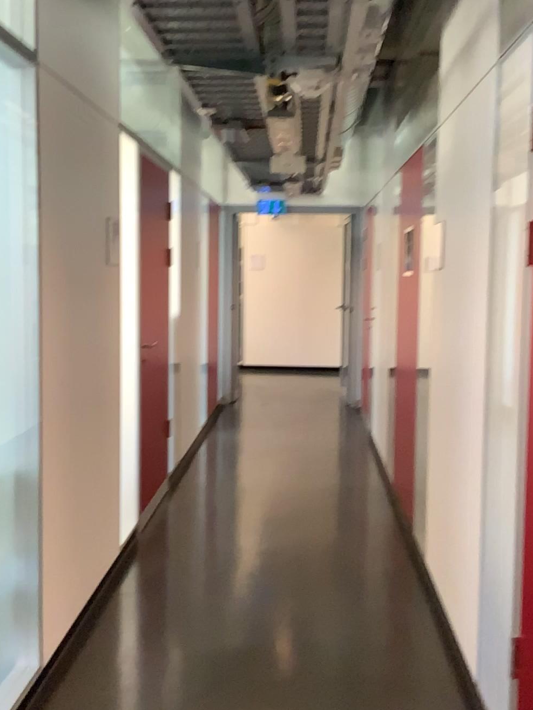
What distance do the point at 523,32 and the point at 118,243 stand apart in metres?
2.13

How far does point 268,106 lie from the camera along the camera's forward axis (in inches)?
177

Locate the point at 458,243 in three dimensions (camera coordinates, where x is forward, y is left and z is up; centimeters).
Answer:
(329, -73, 43)

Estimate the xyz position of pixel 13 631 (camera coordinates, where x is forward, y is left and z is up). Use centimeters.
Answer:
(280, 82, -90)

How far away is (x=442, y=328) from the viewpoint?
3651 millimetres

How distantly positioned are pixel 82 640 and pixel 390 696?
1.22m

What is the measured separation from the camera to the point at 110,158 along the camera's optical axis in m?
3.91

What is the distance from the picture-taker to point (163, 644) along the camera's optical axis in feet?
11.1

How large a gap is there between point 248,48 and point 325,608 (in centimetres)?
235

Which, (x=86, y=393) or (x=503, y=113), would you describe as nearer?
(x=503, y=113)

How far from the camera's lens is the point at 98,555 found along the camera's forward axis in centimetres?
392

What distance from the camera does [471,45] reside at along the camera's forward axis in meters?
3.19

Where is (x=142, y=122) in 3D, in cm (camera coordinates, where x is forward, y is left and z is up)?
(477, 69, 130)

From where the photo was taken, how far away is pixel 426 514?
13.8 ft

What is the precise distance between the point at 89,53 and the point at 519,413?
2293 mm

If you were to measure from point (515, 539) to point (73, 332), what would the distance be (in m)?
1.87

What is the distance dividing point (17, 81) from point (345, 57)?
49.6 inches

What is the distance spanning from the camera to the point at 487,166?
9.41 feet

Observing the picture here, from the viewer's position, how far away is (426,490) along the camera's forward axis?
4335 mm
